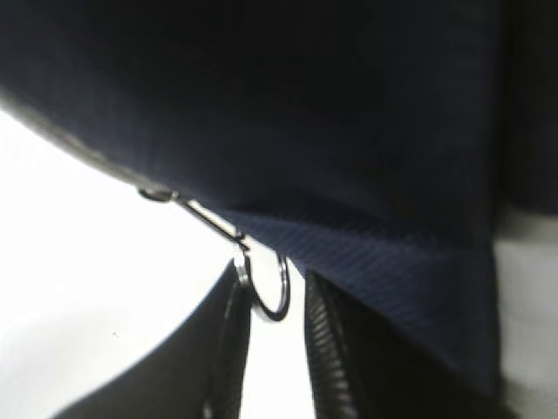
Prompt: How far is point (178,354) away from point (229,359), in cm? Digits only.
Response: 0.9

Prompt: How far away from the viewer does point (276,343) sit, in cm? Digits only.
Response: 17.2

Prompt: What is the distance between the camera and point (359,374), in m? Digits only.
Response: 0.066

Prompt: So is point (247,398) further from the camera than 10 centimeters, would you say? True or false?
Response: True

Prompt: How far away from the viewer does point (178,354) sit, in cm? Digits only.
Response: 7.2

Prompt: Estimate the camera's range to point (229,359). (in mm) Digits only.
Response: 75

